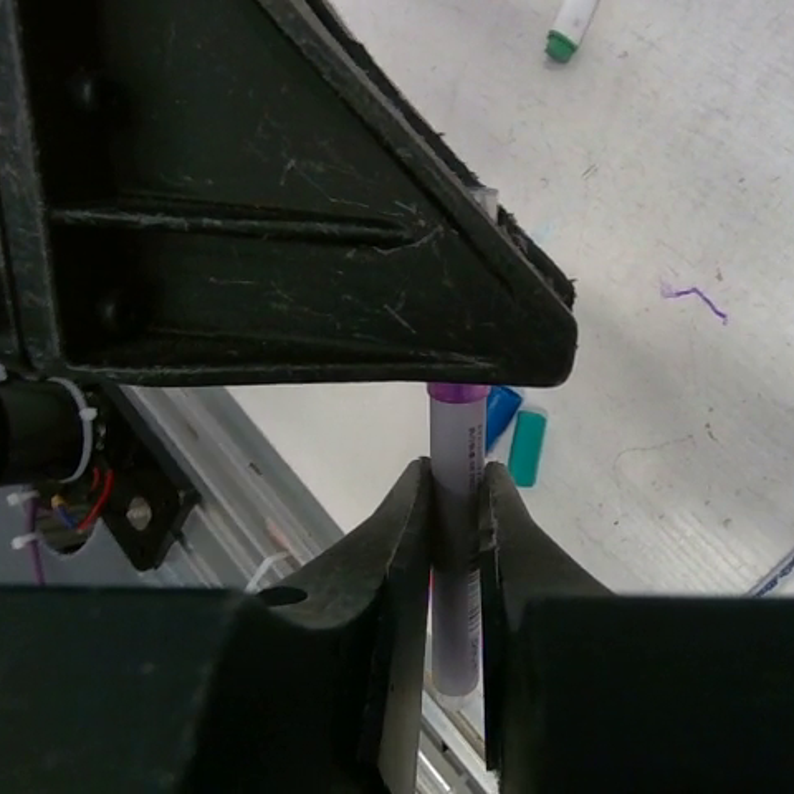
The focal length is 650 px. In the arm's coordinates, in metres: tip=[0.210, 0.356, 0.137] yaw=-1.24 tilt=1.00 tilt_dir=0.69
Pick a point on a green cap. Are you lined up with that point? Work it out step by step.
Green cap: pixel (559, 48)
Spot straight below the gripper: (619, 454)
Error right in the picture ≈ -0.020 m
Error up in the picture ≈ 0.159 m
Picture right, in the arm's axes = (cos(yaw), sin(yaw)) = (cos(-1.24), sin(-1.24)) = (0.325, -0.946)
Picture up, in the arm's axes = (-sin(yaw), cos(yaw)) = (0.946, 0.325)
Move = error right · picture right + error up · picture up = -0.020 · (0.325, -0.946) + 0.159 · (0.946, 0.325) = (0.144, 0.071) m
New position = tip + move = (0.210, 0.356) + (0.144, 0.071) = (0.354, 0.427) m
Length of the move = √(0.144² + 0.071²) = 0.161 m
Lined up (within 0.02 m)? 0.161 ≥ 0.02, so no
